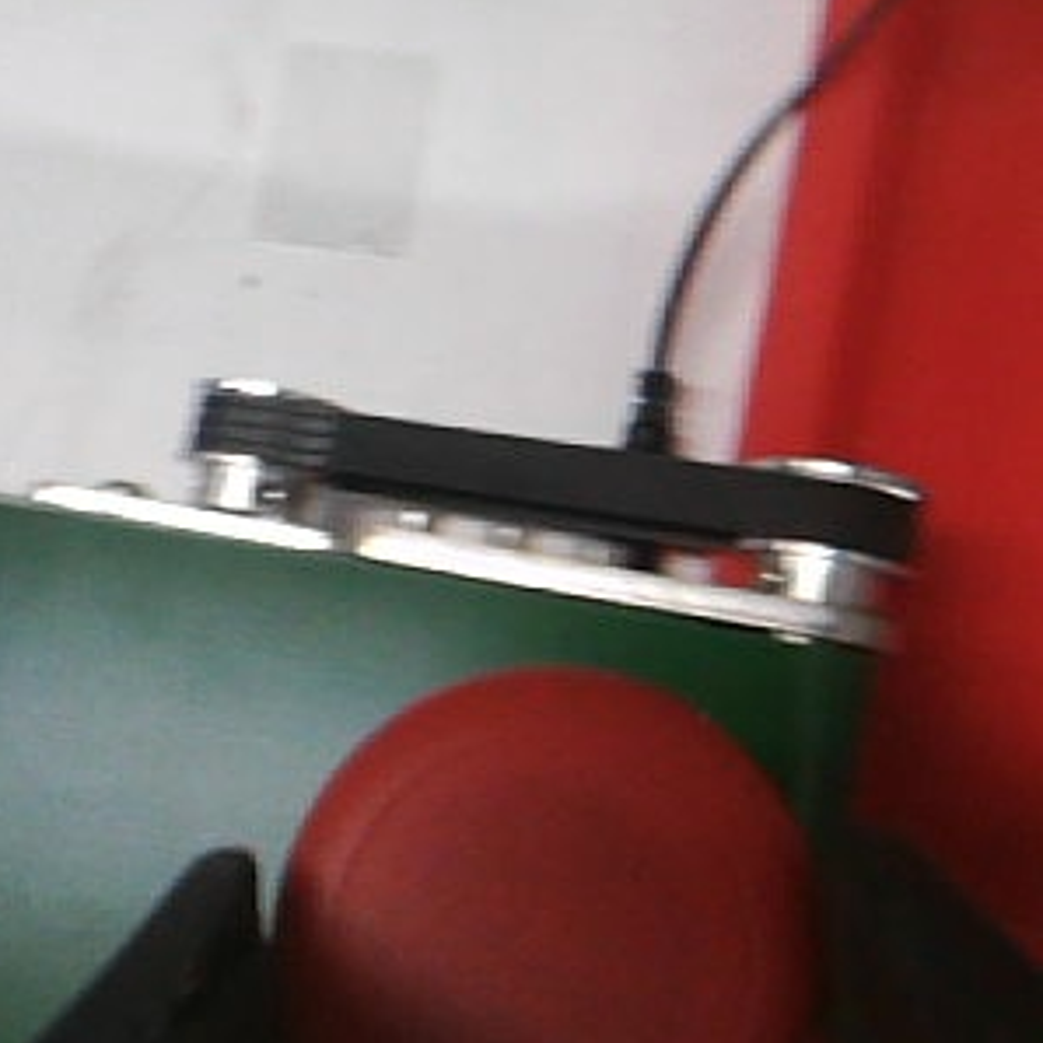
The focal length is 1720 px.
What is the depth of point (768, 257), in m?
0.323
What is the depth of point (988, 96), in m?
0.327
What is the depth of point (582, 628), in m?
0.246
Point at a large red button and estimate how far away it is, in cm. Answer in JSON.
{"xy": [547, 911], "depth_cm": 10.9}
